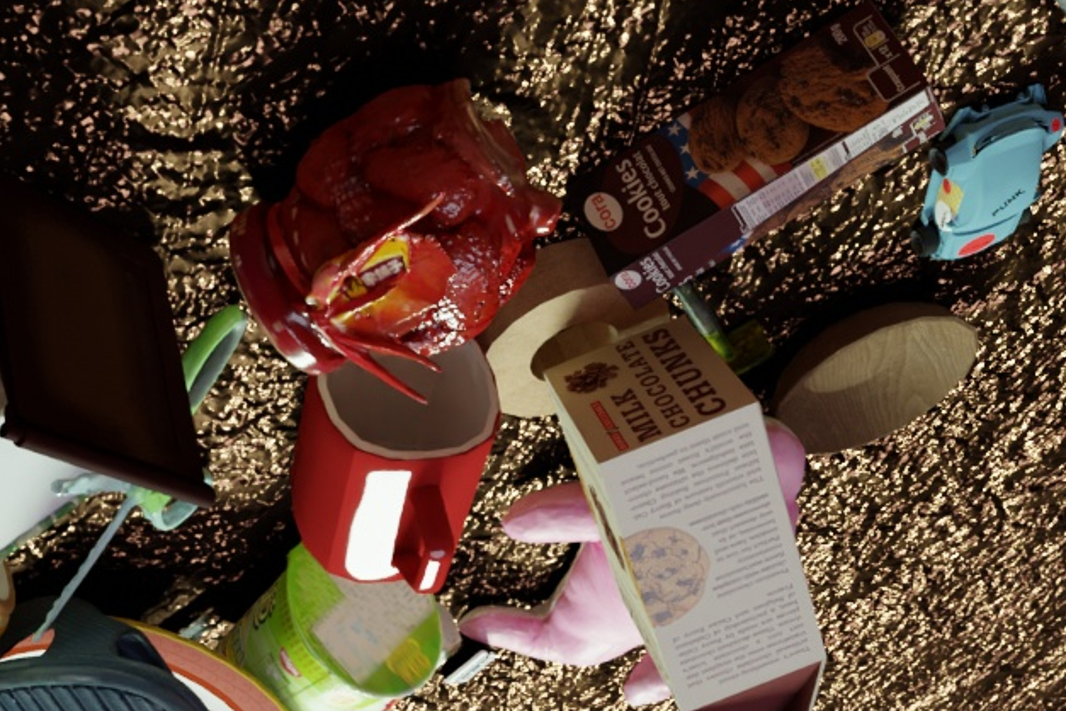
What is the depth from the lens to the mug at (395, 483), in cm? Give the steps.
Edge pixels: (438, 354), (438, 591)
True size across the view: about 10.5 cm
Apparent size = 591 - 354 = 237 px
Focal length: about 1560 px
Depth = focal length * true size / apparent size = 1560 * 10.5 / 237 = 69.1 cm
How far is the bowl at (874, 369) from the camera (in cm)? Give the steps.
Edge pixels: (789, 429), (957, 317)
True size across the view: about 10.8 cm
Apparent size = sqrt((957 - 789)^2 + (429 - 317)^2) = 202 px
Depth = focal length * true size / apparent size = 1560 * 10.8 / 202 = 83.4 cm
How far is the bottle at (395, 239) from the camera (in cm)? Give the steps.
Edge pixels: (281, 354), (510, 132)
True size across the view: about 11.7 cm
Apparent size = sqrt((510 - 281)^2 + (354 - 132)^2) = 319 px
Depth = focal length * true size / apparent size = 1560 * 11.7 / 319 = 57.2 cm
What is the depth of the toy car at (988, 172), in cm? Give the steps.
Edge pixels: (1030, 85), (958, 259)
True size across the view: about 8.8 cm
Apparent size = sqrt((1030 - 958)^2 + (259 - 85)^2) = 188 px
Depth = focal length * true size / apparent size = 1560 * 8.8 / 188 = 73.0 cm
